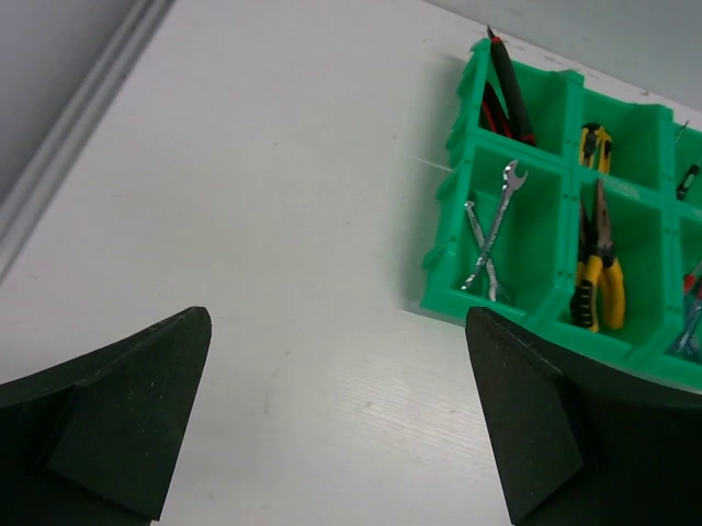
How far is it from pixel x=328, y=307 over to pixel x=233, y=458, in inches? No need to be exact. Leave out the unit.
6
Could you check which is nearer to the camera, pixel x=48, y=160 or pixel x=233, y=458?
pixel x=233, y=458
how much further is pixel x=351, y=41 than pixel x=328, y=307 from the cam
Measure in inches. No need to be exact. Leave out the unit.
5
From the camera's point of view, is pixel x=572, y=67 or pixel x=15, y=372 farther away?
pixel x=572, y=67
